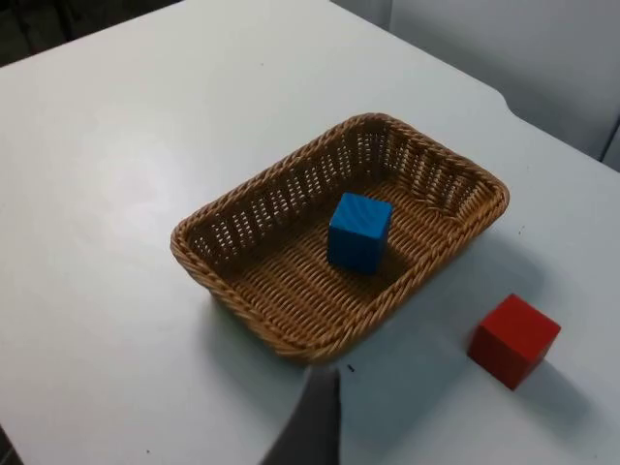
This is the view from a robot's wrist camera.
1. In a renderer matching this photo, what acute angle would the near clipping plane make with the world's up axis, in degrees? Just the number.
47
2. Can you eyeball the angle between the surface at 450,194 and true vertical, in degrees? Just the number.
14
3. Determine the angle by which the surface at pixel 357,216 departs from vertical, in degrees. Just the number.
89
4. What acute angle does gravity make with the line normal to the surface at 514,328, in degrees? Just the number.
0
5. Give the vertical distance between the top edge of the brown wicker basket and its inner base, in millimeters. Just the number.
58
